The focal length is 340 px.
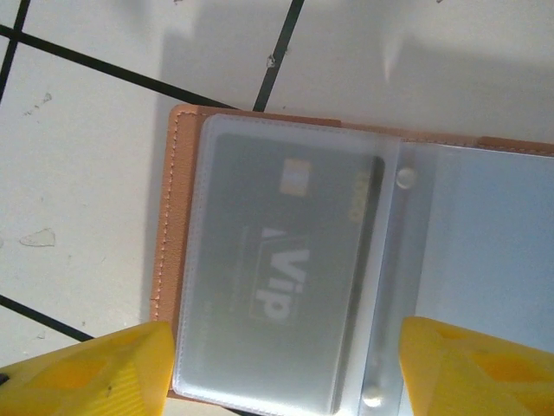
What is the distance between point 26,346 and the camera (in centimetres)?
13.5

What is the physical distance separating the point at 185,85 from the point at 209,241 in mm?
57

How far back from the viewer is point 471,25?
4.31 inches

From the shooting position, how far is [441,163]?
106 millimetres

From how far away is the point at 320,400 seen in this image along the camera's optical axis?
4.38 inches

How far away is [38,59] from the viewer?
0.424 ft

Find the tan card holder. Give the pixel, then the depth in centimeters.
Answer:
(170,217), 12.0 centimeters

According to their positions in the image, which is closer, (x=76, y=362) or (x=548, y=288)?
(x=76, y=362)

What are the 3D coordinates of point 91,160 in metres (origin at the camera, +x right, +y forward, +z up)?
(-0.070, 0.128, 0.019)

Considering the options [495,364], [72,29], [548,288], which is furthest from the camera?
[72,29]

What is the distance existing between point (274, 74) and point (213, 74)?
2.2 centimetres

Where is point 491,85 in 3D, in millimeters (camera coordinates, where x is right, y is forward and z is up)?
(69, 110, 41)

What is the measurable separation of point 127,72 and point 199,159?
4.5cm

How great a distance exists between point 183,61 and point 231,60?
0.058 ft

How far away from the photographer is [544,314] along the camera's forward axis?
0.345ft

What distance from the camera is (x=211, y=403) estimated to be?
122 mm

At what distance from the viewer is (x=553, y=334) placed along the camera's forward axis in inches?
4.14

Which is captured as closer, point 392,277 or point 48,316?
point 392,277
